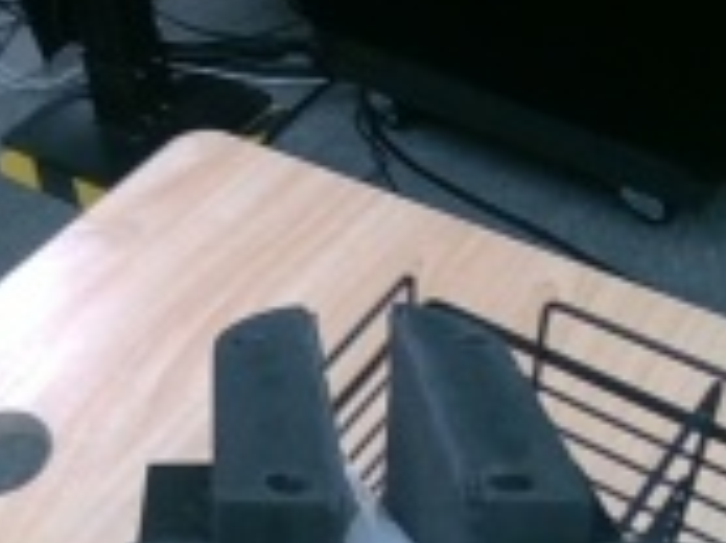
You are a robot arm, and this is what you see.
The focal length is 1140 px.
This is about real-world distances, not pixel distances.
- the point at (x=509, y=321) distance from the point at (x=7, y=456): 0.25 m.
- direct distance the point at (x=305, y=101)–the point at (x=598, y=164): 0.47 m.
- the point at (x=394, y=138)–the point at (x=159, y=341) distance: 1.19 m.
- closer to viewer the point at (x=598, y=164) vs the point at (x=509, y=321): The point at (x=509, y=321).
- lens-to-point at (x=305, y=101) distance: 1.75 m.
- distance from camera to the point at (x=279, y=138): 1.72 m.
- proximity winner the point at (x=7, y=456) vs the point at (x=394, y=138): The point at (x=7, y=456).
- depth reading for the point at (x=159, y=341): 0.55 m.
